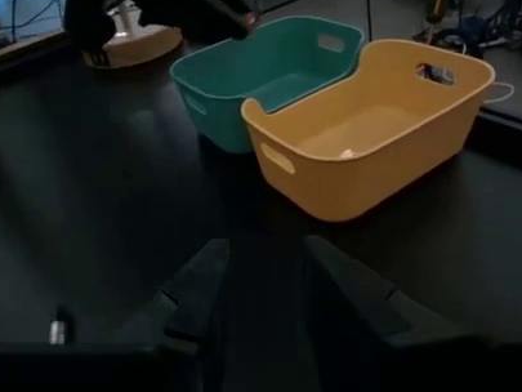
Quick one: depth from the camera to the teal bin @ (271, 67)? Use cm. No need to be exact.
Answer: 43 centimetres
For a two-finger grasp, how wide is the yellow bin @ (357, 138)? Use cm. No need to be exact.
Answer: 16 centimetres
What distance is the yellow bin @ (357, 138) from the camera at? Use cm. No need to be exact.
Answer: 33 centimetres
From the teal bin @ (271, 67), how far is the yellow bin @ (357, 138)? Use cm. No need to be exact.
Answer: 14 centimetres
